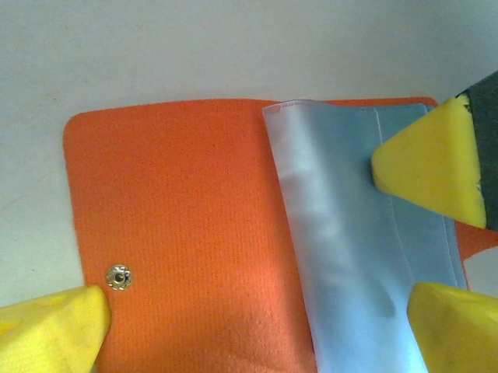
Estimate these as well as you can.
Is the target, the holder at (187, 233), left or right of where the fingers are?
Confirmed: left.
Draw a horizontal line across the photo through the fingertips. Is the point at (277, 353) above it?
No.
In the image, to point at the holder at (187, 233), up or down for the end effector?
Up, in its own frame.
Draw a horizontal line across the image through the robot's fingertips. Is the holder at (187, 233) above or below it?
In the image, the holder at (187, 233) is above the robot's fingertips.
